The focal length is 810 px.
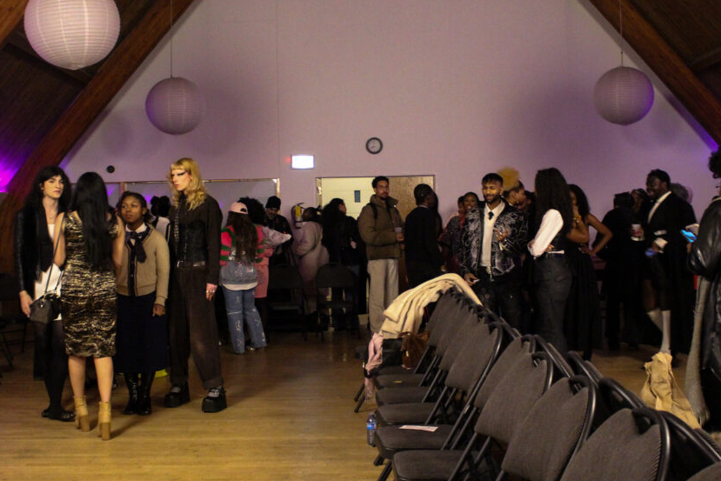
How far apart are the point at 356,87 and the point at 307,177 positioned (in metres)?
1.34

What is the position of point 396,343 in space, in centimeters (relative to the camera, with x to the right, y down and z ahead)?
(22, 65, 513)

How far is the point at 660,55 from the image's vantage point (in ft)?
32.0

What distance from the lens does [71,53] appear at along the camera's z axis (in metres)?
6.05

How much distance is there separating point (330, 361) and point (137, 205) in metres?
2.75

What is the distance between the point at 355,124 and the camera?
1068cm

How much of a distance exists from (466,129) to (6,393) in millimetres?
6578

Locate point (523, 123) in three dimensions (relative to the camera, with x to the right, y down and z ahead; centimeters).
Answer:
(212, -152, 1061)

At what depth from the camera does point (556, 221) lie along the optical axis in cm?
517

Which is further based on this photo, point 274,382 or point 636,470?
point 274,382

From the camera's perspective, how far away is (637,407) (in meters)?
1.82

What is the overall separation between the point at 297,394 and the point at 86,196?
2197 mm

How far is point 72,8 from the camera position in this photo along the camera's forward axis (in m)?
5.89

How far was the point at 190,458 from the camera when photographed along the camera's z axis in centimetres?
433

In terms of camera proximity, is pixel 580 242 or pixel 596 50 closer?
pixel 580 242

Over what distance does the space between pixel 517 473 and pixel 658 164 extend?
9.19 metres

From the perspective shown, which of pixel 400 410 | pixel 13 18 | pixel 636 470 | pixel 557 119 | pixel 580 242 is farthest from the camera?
pixel 557 119

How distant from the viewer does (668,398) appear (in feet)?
8.80

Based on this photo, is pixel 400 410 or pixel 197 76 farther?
pixel 197 76

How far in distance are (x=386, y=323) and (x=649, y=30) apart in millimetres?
6444

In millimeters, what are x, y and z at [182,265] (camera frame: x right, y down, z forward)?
(-1188, 168, 5413)

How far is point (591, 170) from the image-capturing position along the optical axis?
10.6 m

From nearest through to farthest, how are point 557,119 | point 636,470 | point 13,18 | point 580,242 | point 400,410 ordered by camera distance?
1. point 636,470
2. point 400,410
3. point 580,242
4. point 13,18
5. point 557,119
